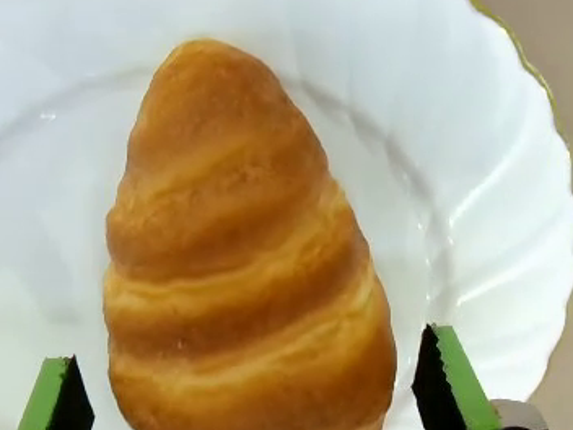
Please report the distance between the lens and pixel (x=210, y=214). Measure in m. 0.113 m
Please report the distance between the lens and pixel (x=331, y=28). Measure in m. 0.123 m
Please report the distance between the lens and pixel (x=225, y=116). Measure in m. 0.111 m
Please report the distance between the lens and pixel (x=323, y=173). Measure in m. 0.125 m
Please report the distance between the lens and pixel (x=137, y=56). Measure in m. 0.119 m
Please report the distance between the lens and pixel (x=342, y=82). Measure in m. 0.130 m
